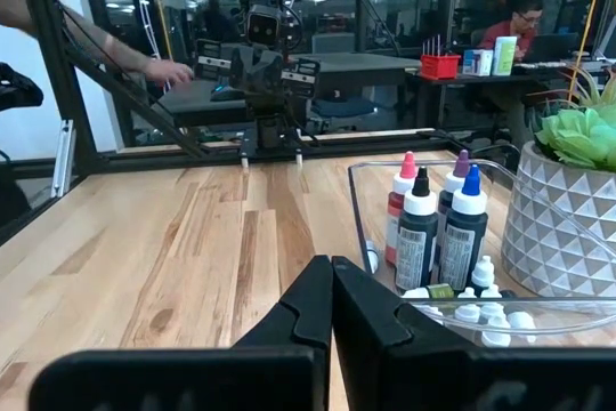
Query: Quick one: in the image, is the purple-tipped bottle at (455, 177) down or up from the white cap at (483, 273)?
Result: up
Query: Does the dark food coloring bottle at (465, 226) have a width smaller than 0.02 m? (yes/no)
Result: no
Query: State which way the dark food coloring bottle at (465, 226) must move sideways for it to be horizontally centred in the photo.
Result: left
